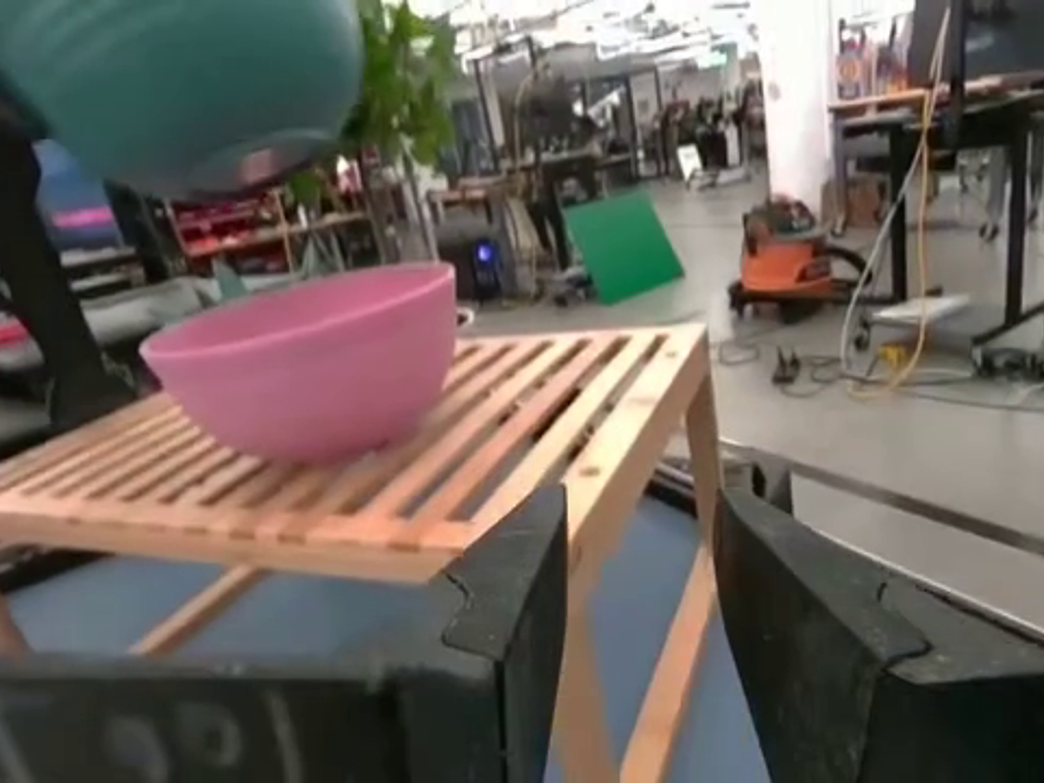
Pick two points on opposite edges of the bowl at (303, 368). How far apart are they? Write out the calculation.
True size ≈ 13.1 cm
Edges: (182, 406), (454, 338)
Size in the image = sqrt((454 - 182)^2 + (406 - 338)^2) = 280 px
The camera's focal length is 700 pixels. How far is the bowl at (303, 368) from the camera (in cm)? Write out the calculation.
Depth = focal length * true size / size in the image = 700 * 13.1 / 280 = 32.8 cm
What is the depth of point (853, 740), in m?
0.067
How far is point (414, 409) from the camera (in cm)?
35.0
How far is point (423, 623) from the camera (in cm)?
6.5
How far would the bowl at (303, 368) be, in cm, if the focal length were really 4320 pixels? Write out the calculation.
Depth = focal length * true size / size in the image = 4320 * 13.1 / 280 = 202.1 cm
